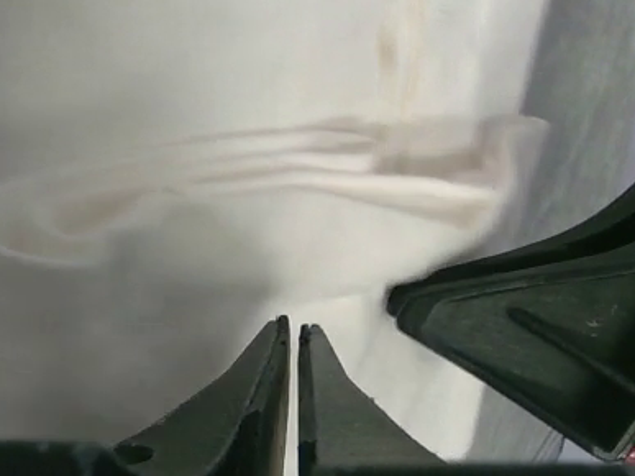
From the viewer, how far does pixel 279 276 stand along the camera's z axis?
188mm

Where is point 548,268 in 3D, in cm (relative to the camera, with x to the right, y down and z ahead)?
(7.2, 1.0, 20.0)

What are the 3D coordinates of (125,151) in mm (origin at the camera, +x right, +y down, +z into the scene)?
(-40, -18, 136)

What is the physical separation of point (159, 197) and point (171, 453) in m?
0.08

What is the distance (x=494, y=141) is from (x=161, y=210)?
0.17m

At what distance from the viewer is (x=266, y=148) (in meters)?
0.17

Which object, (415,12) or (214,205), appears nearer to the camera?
(214,205)

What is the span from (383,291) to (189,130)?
0.10 metres

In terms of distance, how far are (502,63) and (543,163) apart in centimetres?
11.9

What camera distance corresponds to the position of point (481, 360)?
0.20 meters

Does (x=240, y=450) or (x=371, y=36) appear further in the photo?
(x=371, y=36)

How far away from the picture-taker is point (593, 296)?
0.20m

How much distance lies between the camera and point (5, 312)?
125mm

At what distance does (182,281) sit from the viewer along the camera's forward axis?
0.16 meters

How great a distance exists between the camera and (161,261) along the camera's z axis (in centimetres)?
15.3

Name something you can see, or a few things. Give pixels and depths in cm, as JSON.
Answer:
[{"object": "raised ridge", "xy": [240, 171], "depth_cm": 16.4}]

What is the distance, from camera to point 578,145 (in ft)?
1.39

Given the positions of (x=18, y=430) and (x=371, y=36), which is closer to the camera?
(x=18, y=430)
